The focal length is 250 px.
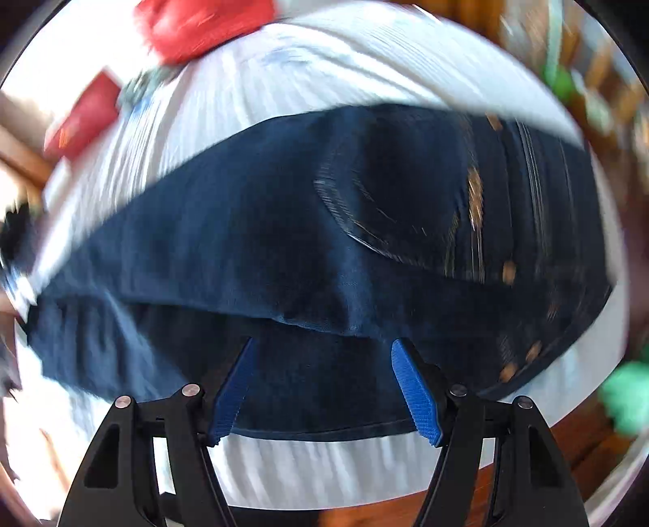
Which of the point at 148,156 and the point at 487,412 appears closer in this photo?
the point at 487,412

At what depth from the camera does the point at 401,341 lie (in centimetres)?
10.3

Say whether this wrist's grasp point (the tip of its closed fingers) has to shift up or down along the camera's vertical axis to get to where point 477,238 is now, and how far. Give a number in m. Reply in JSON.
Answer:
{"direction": "up", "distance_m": 0.060}

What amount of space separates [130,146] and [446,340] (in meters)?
0.489

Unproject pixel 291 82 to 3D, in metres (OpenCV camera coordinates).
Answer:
(-0.039, -0.234, 0.236)

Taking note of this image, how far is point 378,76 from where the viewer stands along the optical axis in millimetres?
215

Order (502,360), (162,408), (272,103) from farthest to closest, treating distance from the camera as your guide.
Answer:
(272,103) > (502,360) > (162,408)

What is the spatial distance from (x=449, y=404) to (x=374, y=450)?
101 millimetres

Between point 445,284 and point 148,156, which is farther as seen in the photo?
point 148,156

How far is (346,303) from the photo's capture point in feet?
0.457

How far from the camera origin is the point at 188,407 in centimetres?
6.1

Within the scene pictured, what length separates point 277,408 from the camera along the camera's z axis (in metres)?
0.140

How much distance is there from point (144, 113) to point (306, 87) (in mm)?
345

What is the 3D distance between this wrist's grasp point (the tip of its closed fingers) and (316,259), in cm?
4.8

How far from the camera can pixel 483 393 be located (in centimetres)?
12.2

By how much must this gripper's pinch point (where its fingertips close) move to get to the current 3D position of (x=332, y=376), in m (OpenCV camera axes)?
(0.005, 0.024, 0.012)

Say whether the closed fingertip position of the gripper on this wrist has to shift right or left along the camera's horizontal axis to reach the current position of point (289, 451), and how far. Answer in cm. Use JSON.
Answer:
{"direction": "left", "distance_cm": 2.5}

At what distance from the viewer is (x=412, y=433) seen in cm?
13.2

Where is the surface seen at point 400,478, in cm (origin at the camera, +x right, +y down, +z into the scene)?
(5.3, 14.0, 12.3)

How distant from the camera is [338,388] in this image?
0.456ft

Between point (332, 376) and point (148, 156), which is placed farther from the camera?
point (148, 156)

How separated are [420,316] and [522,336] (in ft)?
0.257

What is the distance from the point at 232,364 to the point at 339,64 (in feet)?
1.117

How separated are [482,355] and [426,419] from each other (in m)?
0.089

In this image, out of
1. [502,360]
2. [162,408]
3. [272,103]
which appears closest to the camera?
[162,408]

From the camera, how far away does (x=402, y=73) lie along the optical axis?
21.0cm

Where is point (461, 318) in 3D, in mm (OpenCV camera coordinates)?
(81, 25, 129)
